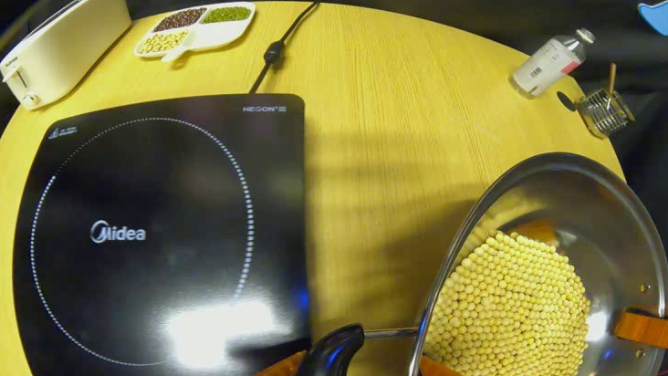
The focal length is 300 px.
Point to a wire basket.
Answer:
(605, 112)

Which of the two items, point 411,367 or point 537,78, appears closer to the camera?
point 411,367

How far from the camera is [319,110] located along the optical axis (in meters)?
0.294

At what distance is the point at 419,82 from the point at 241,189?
0.273 m

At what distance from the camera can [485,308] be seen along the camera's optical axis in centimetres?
16.1

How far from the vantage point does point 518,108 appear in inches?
15.07

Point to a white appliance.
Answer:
[66,43]

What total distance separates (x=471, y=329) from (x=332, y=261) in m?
0.125

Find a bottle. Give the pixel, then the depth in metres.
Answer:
(550, 62), 0.302 metres

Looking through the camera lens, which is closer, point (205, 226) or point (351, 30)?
point (205, 226)

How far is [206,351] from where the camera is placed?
0.471 ft

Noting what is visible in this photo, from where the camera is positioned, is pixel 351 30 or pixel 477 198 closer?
pixel 477 198

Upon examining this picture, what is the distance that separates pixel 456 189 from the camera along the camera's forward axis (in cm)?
28.5

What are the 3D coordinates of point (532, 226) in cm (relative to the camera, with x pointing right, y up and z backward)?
(15.5, -2.8, -18.8)

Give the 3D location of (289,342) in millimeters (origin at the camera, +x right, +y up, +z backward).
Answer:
(-30, -108, -157)

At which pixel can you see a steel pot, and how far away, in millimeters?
(597, 214), 164 millimeters

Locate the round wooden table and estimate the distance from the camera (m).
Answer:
(378, 113), 0.306 m

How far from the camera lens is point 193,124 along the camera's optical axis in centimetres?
20.5

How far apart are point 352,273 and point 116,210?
0.197 meters

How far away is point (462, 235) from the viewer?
12.4cm

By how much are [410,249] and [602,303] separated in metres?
0.205

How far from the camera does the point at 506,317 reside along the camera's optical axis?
159 millimetres

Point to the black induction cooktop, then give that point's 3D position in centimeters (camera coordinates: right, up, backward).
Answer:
[159, 242], at (-11.8, -3.5, -16.6)
